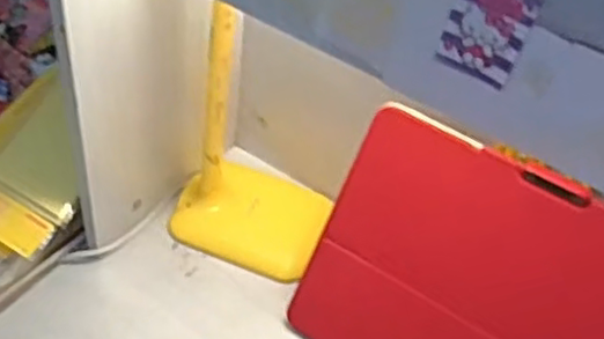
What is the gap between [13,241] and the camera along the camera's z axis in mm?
659

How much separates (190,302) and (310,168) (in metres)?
0.201

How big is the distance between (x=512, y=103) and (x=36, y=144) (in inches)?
19.09

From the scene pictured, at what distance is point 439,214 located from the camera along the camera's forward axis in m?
0.643

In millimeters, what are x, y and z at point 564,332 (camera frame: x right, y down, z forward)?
(198, 126, 621)

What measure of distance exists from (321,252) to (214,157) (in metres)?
0.147

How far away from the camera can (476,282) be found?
2.113 feet

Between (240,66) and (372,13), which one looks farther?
(240,66)

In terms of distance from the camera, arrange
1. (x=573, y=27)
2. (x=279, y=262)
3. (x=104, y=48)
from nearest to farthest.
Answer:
1. (x=573, y=27)
2. (x=104, y=48)
3. (x=279, y=262)

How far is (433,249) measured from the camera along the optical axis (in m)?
0.653

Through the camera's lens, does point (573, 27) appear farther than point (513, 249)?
No

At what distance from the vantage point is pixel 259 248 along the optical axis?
777 millimetres

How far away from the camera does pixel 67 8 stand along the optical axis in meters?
0.542

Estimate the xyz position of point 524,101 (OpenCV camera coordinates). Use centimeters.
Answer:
(9.9, -3.0, 37.0)

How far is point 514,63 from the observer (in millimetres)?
361

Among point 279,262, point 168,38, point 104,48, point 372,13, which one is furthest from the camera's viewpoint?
point 279,262

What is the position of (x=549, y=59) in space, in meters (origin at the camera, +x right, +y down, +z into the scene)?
(0.103, -0.046, 0.350)

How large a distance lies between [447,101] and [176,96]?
15.72 inches

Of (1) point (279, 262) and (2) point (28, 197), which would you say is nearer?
(2) point (28, 197)

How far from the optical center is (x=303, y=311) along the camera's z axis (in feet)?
2.324

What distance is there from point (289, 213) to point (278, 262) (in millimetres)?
52

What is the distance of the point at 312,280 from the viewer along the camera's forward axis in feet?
2.297

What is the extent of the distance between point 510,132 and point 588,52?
6.0 cm
